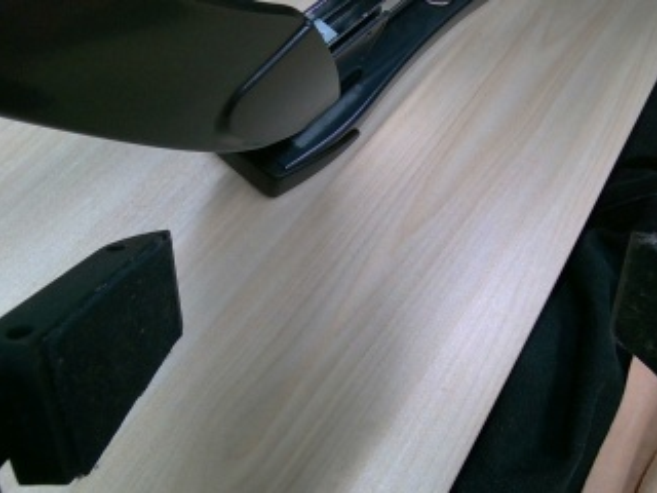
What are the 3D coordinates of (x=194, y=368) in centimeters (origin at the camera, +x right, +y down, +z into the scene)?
(-4.7, 4.3, 16.2)

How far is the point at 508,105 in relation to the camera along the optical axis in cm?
22.0

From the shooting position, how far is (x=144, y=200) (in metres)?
0.180

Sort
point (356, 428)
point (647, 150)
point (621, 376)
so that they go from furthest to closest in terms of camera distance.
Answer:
point (647, 150), point (621, 376), point (356, 428)

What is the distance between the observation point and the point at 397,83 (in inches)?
8.45

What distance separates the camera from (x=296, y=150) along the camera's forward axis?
18.2 cm

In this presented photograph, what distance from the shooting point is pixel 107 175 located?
0.181 m

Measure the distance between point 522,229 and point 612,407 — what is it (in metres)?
0.087

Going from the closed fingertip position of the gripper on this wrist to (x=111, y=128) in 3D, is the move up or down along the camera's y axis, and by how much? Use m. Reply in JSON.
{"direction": "up", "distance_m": 0.029}

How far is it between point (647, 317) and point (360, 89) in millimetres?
149

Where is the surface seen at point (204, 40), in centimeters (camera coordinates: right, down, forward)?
(-2.3, -3.8, 8.5)

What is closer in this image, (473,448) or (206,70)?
(206,70)

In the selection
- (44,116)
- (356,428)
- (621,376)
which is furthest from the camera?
(621,376)

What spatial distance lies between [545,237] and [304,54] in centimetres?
14.2

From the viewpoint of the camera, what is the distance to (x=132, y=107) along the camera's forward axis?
0.085 meters

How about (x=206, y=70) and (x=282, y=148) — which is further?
(x=282, y=148)

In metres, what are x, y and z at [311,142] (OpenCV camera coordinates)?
(-0.007, -0.043, 0.185)

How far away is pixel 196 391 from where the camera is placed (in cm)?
16.0

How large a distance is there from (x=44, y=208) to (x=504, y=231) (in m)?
0.187

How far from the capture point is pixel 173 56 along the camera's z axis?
83 mm

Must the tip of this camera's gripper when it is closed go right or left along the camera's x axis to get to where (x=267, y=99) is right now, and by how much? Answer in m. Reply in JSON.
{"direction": "left", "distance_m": 0.035}

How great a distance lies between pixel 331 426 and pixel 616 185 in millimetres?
228

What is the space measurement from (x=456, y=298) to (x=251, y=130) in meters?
0.108

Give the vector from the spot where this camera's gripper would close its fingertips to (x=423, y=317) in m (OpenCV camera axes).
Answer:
(0.020, 0.021, 0.066)

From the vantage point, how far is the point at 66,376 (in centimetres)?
6.2

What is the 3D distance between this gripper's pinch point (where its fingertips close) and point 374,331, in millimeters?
67

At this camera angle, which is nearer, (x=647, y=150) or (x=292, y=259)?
(x=292, y=259)
